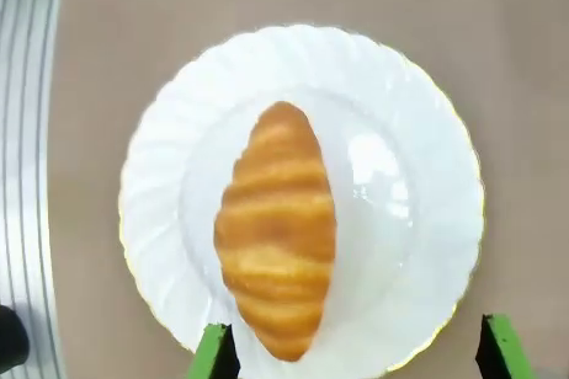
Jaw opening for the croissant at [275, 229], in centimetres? Maybe 6.5 centimetres.
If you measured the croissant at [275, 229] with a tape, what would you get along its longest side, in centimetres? I make the croissant at [275, 229] about 14.2 centimetres.
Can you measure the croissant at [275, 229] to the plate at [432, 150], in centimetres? Around 10.2 centimetres.
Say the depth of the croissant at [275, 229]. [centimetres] I'd say 22.2 centimetres.
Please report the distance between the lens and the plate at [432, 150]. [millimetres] Depth: 254 millimetres.
